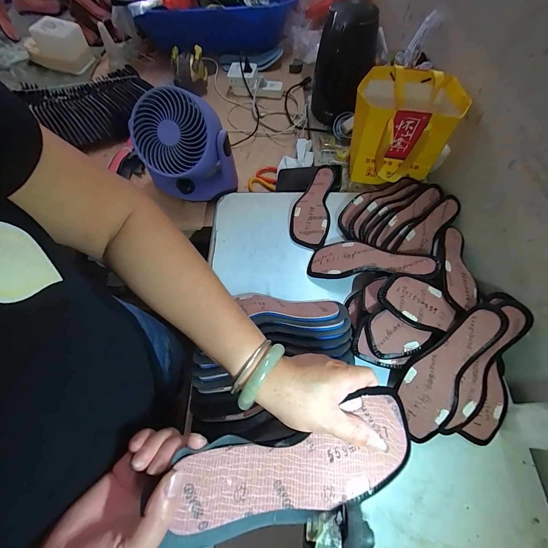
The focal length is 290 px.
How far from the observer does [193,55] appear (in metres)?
0.825

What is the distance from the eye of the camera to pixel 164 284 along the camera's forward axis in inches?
11.24

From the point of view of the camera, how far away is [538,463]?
0.411m

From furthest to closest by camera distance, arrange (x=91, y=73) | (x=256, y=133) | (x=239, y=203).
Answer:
(x=91, y=73)
(x=256, y=133)
(x=239, y=203)

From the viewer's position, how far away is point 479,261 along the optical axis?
543 millimetres

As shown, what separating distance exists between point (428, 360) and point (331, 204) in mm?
393

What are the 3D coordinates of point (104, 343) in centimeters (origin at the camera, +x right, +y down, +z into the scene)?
(-23.4, 9.5, 42.3)

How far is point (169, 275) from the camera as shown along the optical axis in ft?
0.938

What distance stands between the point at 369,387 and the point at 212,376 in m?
0.233

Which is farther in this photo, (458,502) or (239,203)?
(239,203)

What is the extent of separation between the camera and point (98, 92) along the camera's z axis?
798mm

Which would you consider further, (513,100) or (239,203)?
(239,203)

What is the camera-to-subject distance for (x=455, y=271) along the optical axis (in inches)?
18.87

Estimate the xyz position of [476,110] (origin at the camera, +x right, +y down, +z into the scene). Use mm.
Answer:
(403, -325, 526)

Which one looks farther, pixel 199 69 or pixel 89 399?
pixel 199 69

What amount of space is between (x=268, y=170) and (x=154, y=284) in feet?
1.825

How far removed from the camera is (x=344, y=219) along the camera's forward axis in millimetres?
590

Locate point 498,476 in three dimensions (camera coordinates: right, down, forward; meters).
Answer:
(0.324, 0.287, 0.414)

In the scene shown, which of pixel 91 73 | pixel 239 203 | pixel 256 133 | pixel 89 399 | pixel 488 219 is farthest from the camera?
pixel 91 73

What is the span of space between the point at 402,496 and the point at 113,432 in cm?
39.9

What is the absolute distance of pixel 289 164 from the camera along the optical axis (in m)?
0.749

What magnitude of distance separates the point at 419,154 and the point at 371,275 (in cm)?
29.3

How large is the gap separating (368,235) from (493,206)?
9.06 inches
